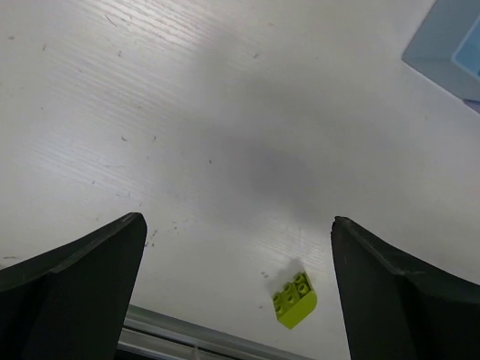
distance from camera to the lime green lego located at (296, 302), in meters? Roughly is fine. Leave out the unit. 0.35
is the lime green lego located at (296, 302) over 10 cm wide nope
